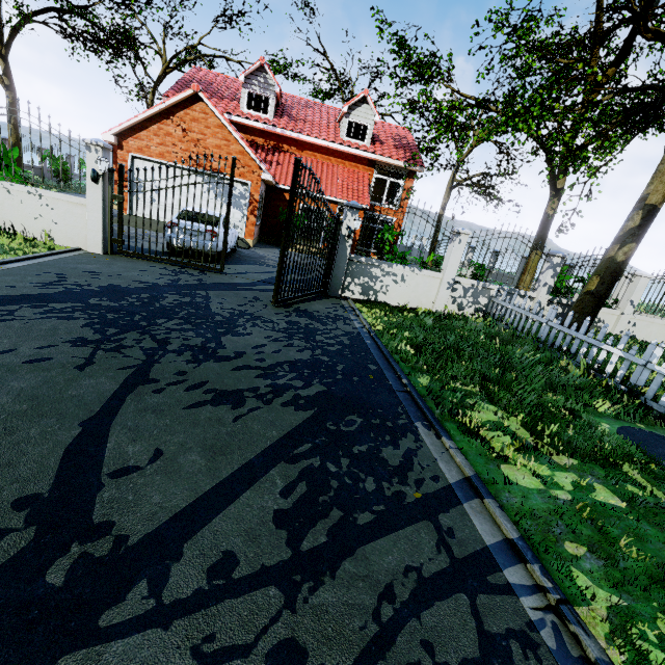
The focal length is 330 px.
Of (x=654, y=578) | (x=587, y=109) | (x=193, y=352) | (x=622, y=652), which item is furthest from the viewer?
(x=587, y=109)

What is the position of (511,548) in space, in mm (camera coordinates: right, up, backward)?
(1362, -1639, -2527)

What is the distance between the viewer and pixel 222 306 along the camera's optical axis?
650 cm

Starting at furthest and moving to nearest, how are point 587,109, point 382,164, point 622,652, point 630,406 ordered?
point 382,164 > point 587,109 > point 630,406 > point 622,652

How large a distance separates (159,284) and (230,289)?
4.86 ft

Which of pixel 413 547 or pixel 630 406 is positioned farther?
pixel 630 406

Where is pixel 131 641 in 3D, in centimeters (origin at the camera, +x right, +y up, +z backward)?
(-92, -142, -153)

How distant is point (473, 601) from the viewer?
6.77 feet

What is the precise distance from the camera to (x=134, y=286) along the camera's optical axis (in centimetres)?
650

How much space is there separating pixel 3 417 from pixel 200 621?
230cm

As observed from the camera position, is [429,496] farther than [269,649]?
Yes

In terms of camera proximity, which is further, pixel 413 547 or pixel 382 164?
pixel 382 164

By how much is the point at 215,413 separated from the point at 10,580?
68.3 inches

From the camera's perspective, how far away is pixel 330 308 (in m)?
8.27

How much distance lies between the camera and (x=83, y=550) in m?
1.84

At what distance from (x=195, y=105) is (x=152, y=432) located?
15.8 metres

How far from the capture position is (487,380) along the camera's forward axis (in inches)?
218

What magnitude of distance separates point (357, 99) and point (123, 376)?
21788 mm

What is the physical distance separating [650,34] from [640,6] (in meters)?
8.11

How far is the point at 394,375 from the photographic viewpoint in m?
5.16

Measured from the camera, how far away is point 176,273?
812 centimetres

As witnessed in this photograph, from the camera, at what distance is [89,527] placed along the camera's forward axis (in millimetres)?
1968

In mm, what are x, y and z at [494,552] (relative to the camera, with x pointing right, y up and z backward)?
(1194, -1624, -2457)
